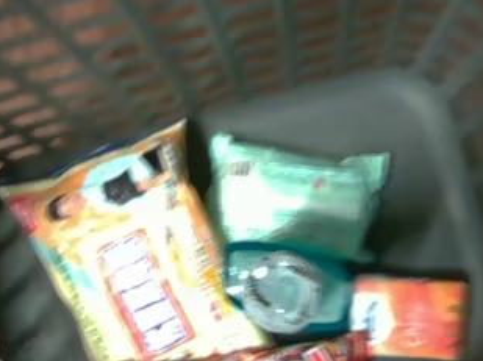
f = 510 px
If the robot exchanged the positions of the pale green packet at (288, 196) and the small orange packet at (410, 310), would the small orange packet at (410, 310) appear on the left or right of the pale green packet at (288, 196)? -> Left
If an outpainting tool extended the scene outward past the small orange packet at (410, 310), away from the pale green packet at (288, 196), which border would grow, right or left? -> Right
After rotating the image 180 degrees, would the pale green packet at (288, 196) be shown higher than the small orange packet at (410, 310)? -> No
